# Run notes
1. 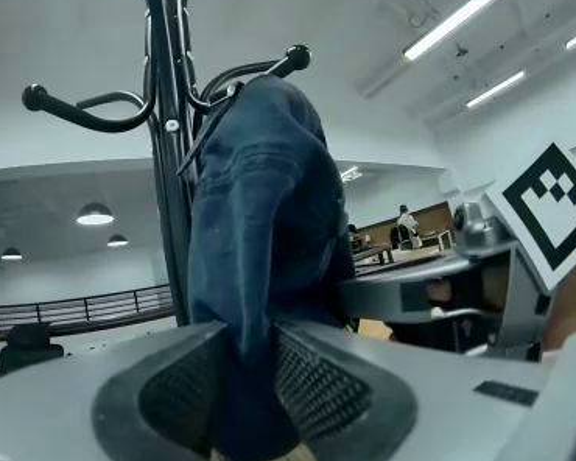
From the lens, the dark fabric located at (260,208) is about 0.10 m away.
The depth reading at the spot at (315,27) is 2.06 m.
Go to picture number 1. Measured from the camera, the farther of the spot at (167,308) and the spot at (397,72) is the spot at (397,72).
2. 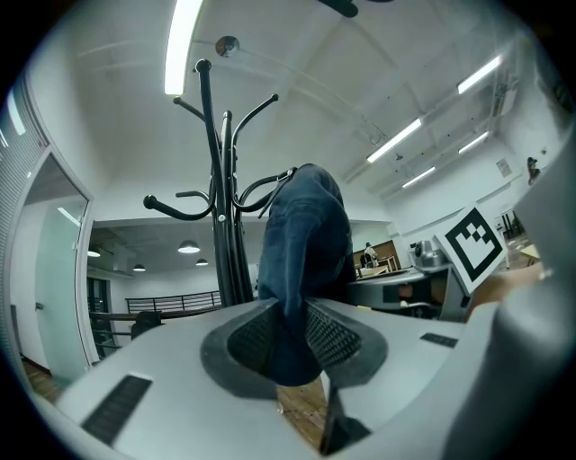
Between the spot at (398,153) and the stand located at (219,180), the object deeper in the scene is the spot at (398,153).
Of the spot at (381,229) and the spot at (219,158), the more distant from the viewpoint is the spot at (381,229).
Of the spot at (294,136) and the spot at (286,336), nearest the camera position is the spot at (286,336).
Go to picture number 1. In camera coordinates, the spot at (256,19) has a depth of 1.80 m.
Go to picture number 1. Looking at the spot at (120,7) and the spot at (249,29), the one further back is the spot at (249,29).
